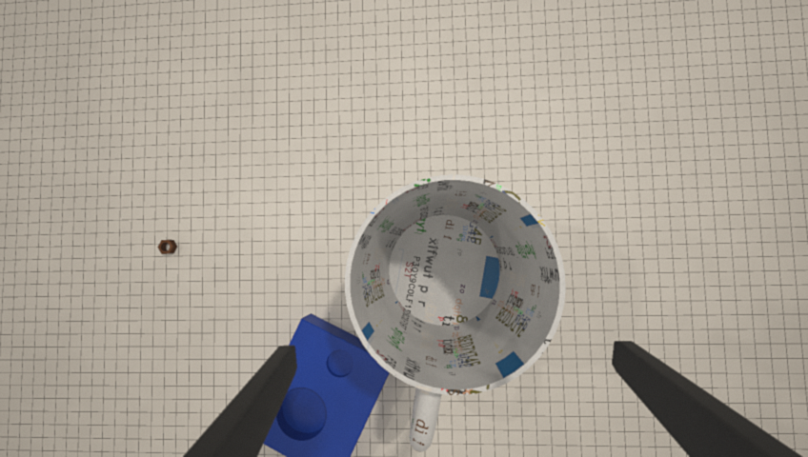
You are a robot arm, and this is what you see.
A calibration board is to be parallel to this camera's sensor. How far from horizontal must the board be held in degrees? 5 degrees
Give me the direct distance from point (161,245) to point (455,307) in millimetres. 204 millimeters
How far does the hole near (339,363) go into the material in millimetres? 4 millimeters
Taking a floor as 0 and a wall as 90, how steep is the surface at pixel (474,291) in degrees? 0 degrees
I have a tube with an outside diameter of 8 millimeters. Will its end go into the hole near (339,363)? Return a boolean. True
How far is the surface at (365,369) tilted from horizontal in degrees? 0 degrees
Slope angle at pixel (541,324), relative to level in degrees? 90 degrees
